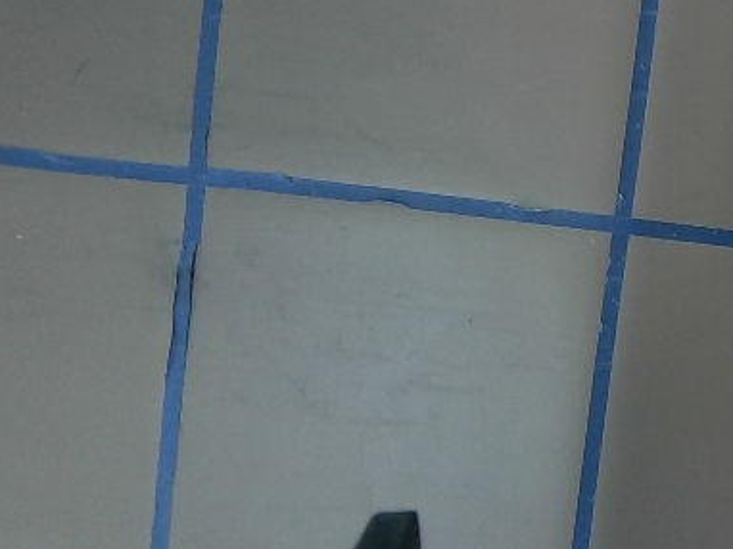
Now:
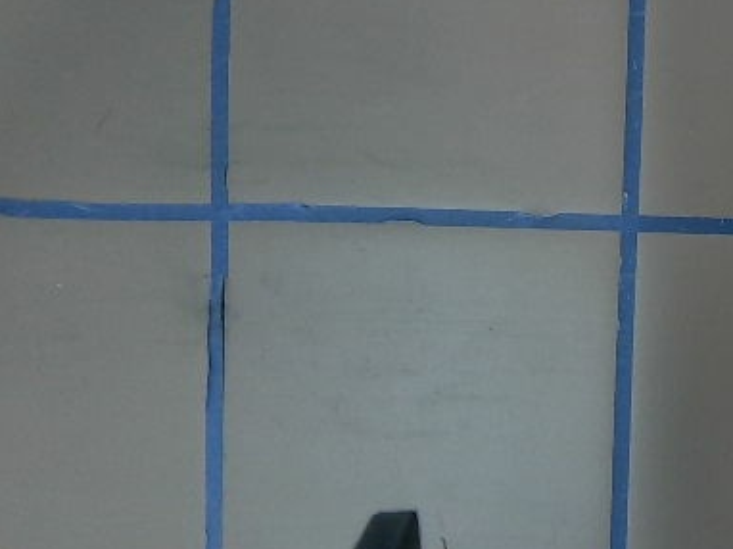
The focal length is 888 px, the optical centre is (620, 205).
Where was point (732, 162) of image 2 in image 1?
[730, 172]
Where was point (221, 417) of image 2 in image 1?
[181, 388]
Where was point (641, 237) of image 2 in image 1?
[632, 240]
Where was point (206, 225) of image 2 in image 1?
[182, 188]
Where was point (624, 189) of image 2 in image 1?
[619, 190]
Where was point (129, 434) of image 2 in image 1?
[82, 398]
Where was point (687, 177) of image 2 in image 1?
[684, 184]
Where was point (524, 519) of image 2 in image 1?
[487, 515]
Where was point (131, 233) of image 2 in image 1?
[101, 189]
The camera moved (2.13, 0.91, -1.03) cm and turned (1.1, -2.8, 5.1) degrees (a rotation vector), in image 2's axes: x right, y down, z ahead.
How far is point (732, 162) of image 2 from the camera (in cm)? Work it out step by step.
Match in image 1: (730, 172)
Lens distortion: small
With the camera's turn undone = (730, 172) rotated by (-1.1, 2.8, -5.1) degrees = (772, 177)
Shift in x = 772 - 732 = 40 px
Pixels from centre = 772 - 620 = 152 px
Depth = (focal length × move right - pixels from centre × move ahead) / shift = (888 × 2.13 - 152 × (-1.03)) / 40 = (1891.44 - (-156.56)) / 40 = 2048 / 40 = 51.2 cm
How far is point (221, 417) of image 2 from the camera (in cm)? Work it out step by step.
Match in image 1: (181, 388)
Lens distortion: small
With the camera's turn undone = (181, 388) rotated by (-1.1, 2.8, -5.1) degrees = (250, 437)
Shift in x = 250 - 221 = 29 px
Pixels from centre = 250 - 620 = -370 px
Depth = (focal length × move right - pixels from centre × move ahead) / shift = (888 × 2.13 - (-370) × (-1.03)) / 29 = (1891.44 - 381.1) / 29 = 1510.34 / 29 = 52.1 cm
